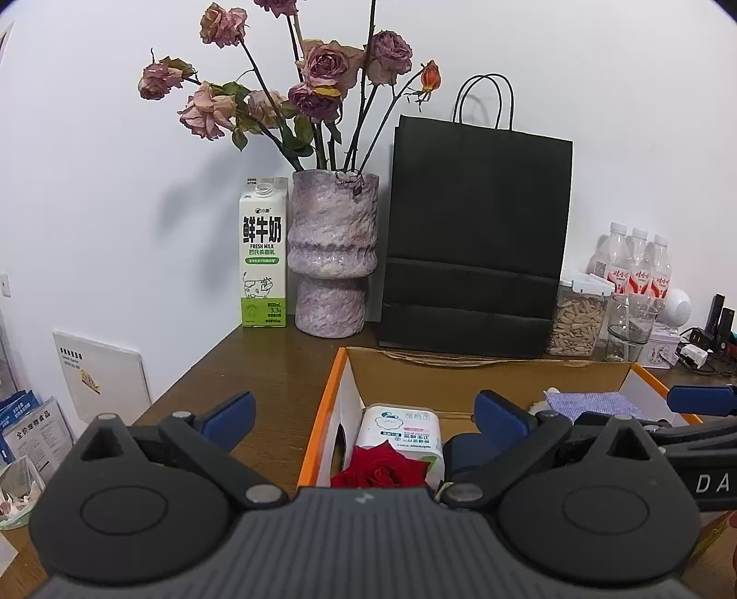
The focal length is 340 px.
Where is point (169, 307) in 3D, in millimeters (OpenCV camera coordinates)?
(-423, -4, 657)

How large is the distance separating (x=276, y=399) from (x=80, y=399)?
0.958 meters

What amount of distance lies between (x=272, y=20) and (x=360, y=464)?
2.303 feet

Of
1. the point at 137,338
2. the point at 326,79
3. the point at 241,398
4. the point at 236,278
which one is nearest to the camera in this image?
the point at 241,398

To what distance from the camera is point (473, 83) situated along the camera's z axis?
1.501ft

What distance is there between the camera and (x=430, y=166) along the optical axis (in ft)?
1.396

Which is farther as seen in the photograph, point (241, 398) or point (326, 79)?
point (326, 79)

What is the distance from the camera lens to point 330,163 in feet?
1.397

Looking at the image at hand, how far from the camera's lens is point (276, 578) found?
0.123 ft

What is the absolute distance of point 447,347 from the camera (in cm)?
48.6

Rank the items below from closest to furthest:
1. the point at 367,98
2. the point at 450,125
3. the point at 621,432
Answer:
the point at 621,432
the point at 367,98
the point at 450,125

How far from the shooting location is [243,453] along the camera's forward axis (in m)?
0.265

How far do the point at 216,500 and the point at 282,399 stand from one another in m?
0.310

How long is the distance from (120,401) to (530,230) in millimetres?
1037

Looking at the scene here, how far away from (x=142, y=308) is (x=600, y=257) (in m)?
0.945

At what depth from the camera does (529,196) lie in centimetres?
41.3

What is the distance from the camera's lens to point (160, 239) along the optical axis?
614mm

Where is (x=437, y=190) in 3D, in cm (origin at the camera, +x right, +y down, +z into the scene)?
(9.6, -15.8, 43.3)

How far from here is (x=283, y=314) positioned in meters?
0.533

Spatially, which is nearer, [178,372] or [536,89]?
[536,89]

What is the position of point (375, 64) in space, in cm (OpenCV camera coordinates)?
(1.1, -28.5, 32.9)

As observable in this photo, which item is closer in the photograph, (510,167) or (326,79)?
(326,79)

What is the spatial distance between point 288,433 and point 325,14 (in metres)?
0.658
